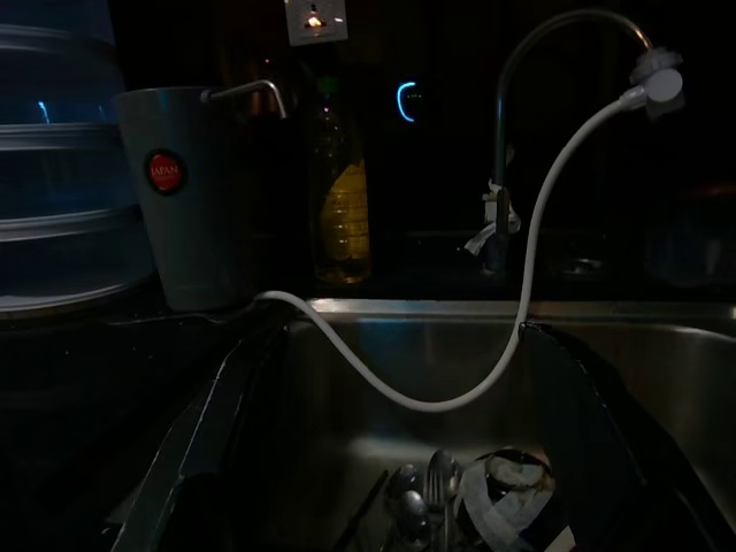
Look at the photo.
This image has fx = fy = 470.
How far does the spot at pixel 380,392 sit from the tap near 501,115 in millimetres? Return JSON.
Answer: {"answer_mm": 364}
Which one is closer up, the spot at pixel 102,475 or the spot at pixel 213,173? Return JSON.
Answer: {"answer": "spot at pixel 102,475"}
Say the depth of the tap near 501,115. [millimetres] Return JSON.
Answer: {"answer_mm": 534}
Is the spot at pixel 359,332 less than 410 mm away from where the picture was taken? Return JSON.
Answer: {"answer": false}
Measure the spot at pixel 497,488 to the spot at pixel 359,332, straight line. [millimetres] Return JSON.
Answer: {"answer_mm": 230}
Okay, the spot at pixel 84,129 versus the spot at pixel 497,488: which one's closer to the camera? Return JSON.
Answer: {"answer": "spot at pixel 497,488"}
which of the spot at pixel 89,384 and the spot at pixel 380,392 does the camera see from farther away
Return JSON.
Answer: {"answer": "spot at pixel 380,392"}
